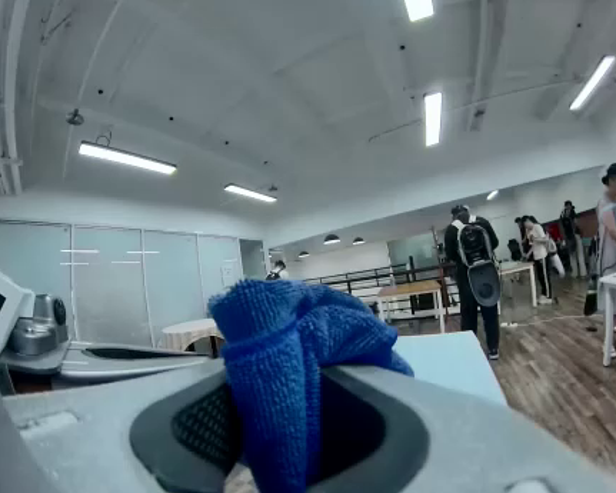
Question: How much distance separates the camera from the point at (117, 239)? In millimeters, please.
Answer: 2534mm

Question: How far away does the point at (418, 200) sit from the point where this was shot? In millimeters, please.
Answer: 4019mm

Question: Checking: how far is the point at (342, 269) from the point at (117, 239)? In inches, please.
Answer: 231.7in

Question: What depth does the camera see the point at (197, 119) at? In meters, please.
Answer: 2.652m

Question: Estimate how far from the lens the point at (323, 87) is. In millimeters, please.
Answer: 2621mm

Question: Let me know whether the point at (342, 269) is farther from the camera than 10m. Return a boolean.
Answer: False

